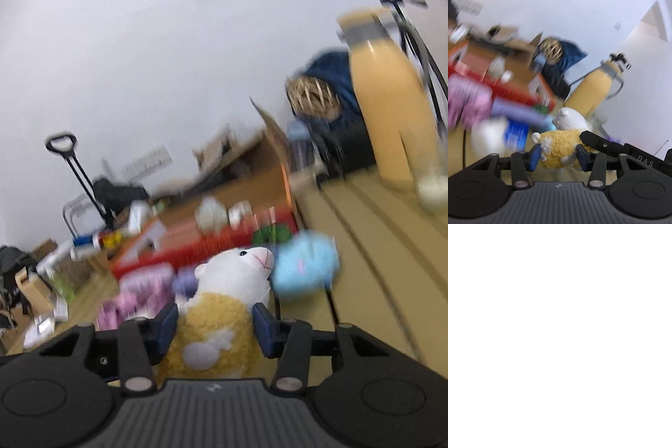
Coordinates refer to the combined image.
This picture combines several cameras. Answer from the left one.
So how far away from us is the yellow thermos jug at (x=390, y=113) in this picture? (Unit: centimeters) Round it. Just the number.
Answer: 32
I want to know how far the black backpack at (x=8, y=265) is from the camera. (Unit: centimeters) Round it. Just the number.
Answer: 118
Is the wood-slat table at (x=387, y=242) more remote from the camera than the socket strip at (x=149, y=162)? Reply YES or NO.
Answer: NO
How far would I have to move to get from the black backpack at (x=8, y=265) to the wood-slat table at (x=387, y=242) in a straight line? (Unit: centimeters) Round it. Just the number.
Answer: 183
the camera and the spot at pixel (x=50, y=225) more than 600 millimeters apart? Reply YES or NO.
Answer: YES
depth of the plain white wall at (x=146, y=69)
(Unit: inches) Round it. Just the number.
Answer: 37
